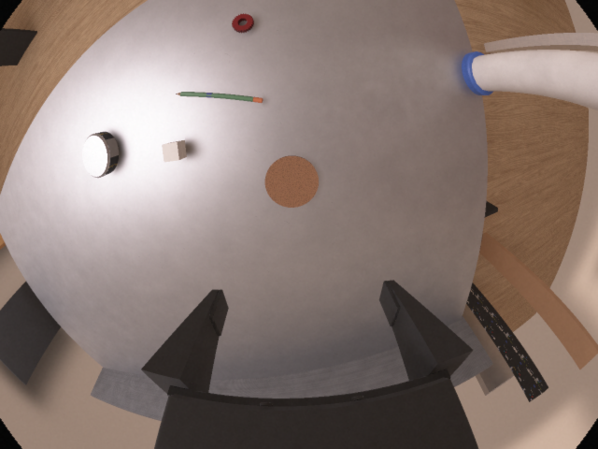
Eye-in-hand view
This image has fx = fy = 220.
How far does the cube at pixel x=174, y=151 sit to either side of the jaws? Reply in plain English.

187 mm to the left.

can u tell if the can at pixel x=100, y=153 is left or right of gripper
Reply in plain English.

Confirmed: left.

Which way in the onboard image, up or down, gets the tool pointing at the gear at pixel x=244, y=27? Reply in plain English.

The answer is up.

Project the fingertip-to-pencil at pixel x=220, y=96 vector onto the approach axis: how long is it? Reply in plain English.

236 mm along the approach axis.

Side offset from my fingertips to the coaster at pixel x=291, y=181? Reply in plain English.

That's 7 mm to the left.

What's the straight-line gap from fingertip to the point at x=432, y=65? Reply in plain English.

About 412 mm straight-line.

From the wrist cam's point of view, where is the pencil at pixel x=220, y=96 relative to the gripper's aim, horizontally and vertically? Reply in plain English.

Slide 112 mm to the left and 147 mm up.

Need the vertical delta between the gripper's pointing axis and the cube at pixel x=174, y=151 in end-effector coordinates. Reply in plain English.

Offset is 73 mm up.

